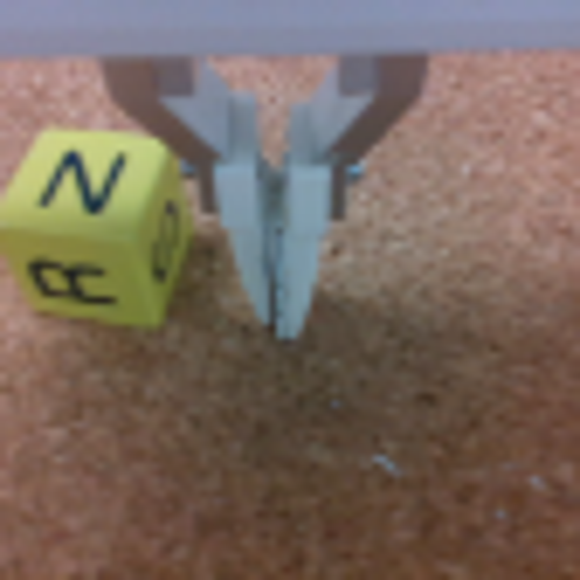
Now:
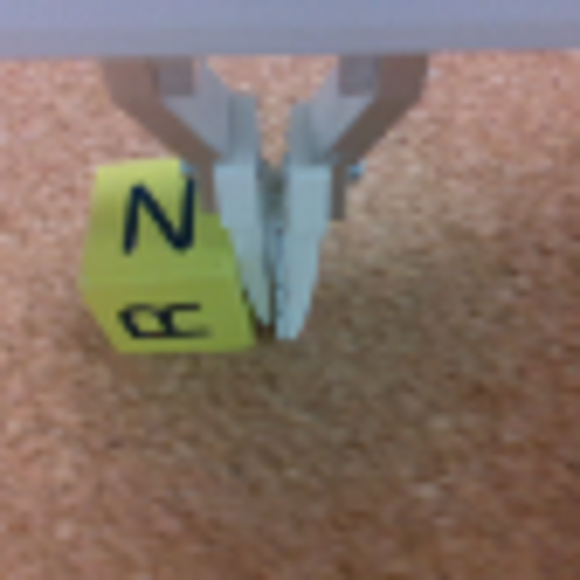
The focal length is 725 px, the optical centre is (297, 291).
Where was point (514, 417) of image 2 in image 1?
[163, 377]
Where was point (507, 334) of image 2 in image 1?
[186, 307]
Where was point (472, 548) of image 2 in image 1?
[79, 485]
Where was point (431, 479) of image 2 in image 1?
[67, 424]
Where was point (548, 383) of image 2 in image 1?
[205, 350]
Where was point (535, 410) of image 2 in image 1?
[184, 372]
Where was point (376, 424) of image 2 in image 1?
[37, 373]
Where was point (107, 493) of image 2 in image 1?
out of view
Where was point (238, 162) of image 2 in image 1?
moved
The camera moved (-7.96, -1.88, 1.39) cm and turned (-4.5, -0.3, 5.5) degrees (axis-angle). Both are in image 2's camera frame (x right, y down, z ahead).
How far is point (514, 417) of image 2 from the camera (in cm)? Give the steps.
Same point in image 1: (163, 377)
Lens distortion: small
Without the rotation = (163, 377) rotated by (4.5, 0.3, -5.5) degrees = (174, 332)
Parallax in x = 174 - 514 = -340 px
Pixels from centre = 174 - 297 = -123 px
Depth = (focal length * move right - pixels from centre * move ahead) / parallax = (725 * (-7.96) - (-123) * 1.39) / (-340) = (-5771 - (-170.97)) / (-340) = -5600.03 / (-340) = 16.5 cm
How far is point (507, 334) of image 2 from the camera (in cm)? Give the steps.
Same point in image 1: (186, 307)
Lens distortion: small
Without the rotation = (186, 307) rotated by (4.5, 0.3, -5.5) degrees = (189, 261)
Parallax in x = 189 - 507 = -318 px
Pixels from centre = 189 - 297 = -108 px
Depth = (focal length * move right - pixels from centre * move ahead) / parallax = (725 * (-7.96) - (-108) * 1.39) / (-318) = (-5771 - (-150.12)) / (-318) = -5620.88 / (-318) = 17.7 cm
